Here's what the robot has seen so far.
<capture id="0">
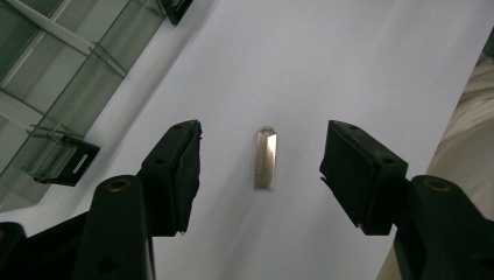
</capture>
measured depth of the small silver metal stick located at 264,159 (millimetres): 158
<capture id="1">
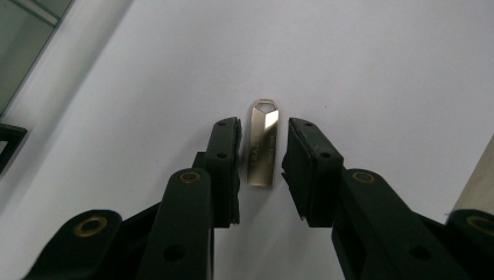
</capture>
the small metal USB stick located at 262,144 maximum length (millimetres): 39
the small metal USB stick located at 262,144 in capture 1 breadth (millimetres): 12
